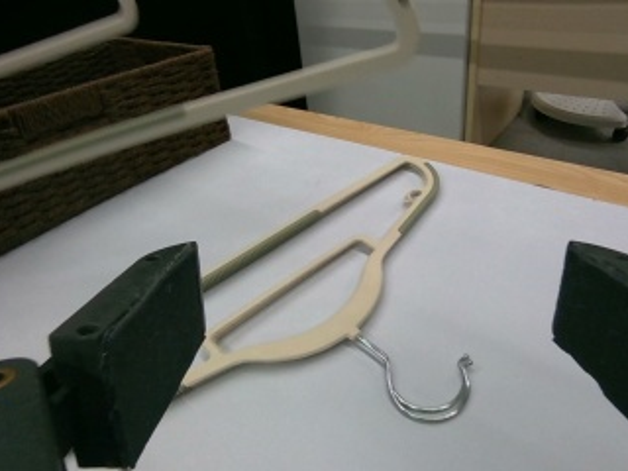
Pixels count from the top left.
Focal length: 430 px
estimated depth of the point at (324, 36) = 66.2 inches
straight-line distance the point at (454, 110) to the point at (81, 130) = 52.4 inches
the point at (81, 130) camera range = 17.3 inches
